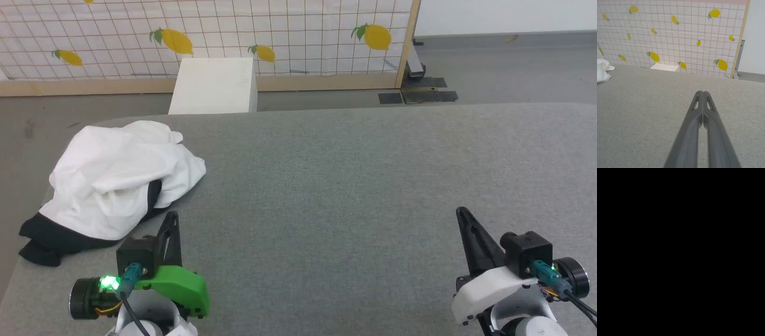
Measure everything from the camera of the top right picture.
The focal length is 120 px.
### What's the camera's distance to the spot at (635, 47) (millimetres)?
1074

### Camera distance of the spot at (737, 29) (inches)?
28.6

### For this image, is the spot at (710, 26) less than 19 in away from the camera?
no

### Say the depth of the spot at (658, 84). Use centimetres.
39.5

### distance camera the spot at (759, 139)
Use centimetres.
21.1

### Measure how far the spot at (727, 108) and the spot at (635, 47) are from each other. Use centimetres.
102.1

